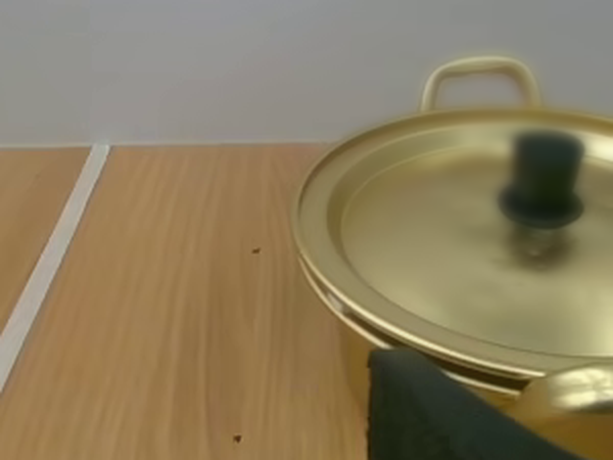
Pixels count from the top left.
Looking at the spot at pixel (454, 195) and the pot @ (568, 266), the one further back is the spot at pixel (454, 195).
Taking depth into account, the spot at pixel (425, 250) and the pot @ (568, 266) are 45 millimetres apart.
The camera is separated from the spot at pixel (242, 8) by 451 millimetres.
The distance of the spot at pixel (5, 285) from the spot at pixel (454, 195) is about 222 millimetres.
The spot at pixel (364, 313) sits 245 millimetres from the camera.
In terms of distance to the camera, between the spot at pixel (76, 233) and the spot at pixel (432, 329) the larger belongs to the spot at pixel (76, 233).
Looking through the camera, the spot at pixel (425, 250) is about 272 millimetres away.
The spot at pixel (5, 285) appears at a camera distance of 381 millimetres.
